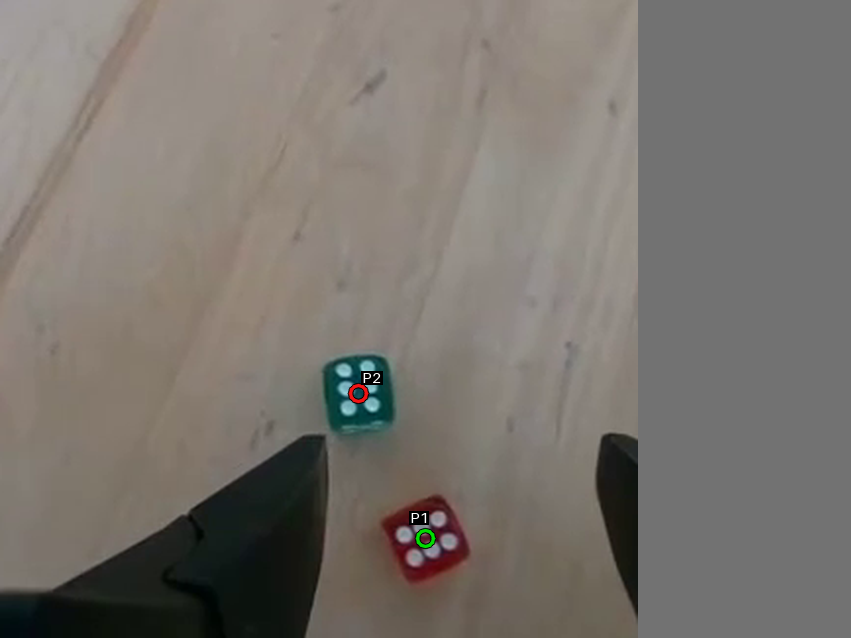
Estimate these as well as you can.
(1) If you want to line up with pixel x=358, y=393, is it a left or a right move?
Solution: left
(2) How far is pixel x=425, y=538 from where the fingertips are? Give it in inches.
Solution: roughly 0.9 inches
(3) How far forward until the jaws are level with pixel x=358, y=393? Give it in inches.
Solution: roughly 0.9 inches
